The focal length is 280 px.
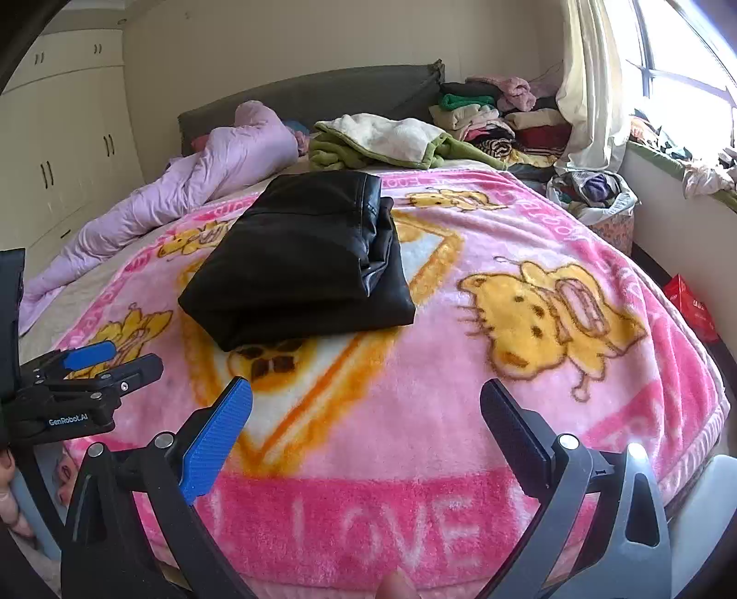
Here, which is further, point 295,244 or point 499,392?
point 295,244

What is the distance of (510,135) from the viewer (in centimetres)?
131.3

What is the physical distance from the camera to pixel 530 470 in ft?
0.205

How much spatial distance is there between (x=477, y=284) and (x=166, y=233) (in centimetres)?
78.6

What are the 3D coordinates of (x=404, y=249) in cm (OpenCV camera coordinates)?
(5.5, -7.7, 40.5)

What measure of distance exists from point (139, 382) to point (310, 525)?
5.55 inches

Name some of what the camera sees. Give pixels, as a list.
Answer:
- red box (690,299)

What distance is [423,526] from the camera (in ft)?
0.436

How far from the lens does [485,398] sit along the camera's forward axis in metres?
0.104

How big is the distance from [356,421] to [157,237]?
941 mm

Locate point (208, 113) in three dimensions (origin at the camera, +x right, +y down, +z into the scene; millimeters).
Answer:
(-1294, -1551, 1673)

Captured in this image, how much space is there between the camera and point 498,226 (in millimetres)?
424

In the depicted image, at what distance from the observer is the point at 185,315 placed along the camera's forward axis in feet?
1.073

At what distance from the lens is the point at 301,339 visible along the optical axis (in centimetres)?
26.7

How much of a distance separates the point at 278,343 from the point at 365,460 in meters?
0.144

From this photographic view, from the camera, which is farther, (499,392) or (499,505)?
(499,505)

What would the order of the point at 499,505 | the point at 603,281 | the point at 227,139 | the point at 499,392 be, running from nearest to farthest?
the point at 499,392 < the point at 499,505 < the point at 603,281 < the point at 227,139

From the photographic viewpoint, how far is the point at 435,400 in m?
0.203
